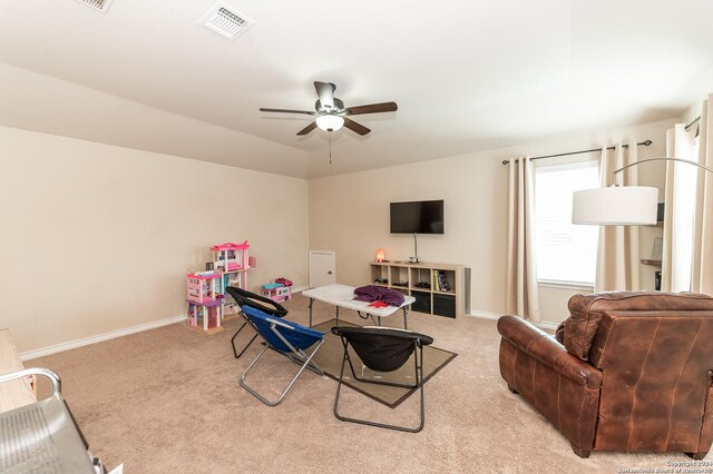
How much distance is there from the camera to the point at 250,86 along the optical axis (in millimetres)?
2824

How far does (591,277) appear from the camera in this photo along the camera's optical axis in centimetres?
380

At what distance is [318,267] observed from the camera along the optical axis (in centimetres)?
644

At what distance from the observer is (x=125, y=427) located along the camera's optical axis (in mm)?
2084

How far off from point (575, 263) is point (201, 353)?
463cm

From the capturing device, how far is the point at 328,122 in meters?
2.65

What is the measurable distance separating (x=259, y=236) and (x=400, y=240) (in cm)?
256

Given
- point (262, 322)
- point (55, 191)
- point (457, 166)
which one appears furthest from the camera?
point (457, 166)

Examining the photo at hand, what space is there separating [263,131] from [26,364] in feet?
11.8

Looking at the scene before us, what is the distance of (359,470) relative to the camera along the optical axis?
5.62 feet

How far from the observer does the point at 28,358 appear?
321cm

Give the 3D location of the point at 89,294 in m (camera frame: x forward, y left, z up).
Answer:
(3.65, 3.22, -0.69)

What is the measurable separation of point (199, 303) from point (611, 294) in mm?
4189

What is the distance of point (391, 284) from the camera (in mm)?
5016

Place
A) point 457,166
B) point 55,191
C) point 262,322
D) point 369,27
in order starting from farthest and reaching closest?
point 457,166 > point 55,191 > point 262,322 > point 369,27

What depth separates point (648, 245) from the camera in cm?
338

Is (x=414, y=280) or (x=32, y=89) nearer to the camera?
(x=32, y=89)

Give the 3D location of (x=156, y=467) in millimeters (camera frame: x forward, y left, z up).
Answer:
(1743, 1150, -1329)

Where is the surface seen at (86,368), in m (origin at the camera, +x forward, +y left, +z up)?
(2.94, 2.62, -1.28)

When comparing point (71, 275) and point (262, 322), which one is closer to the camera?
point (262, 322)

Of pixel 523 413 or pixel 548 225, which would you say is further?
pixel 548 225

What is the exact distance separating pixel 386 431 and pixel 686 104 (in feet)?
13.3

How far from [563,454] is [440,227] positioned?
10.4 feet
